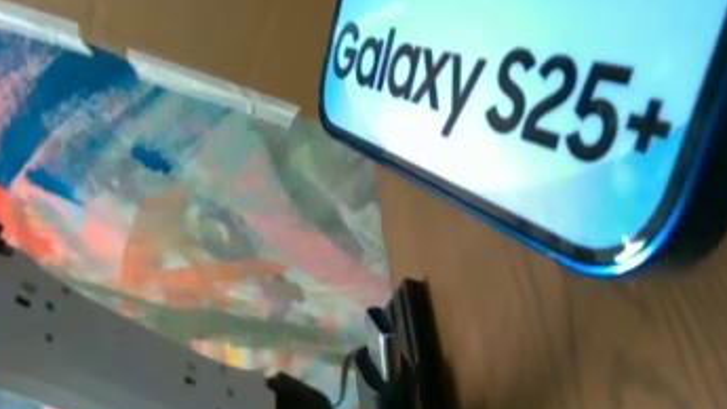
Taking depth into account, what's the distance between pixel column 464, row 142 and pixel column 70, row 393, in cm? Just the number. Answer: 34.9
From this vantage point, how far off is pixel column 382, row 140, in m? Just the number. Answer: 0.099
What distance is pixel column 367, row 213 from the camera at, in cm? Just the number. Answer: 106.5
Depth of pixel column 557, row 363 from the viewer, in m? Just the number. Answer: 0.436
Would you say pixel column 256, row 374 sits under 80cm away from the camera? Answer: yes
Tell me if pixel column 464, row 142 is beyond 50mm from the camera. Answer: yes
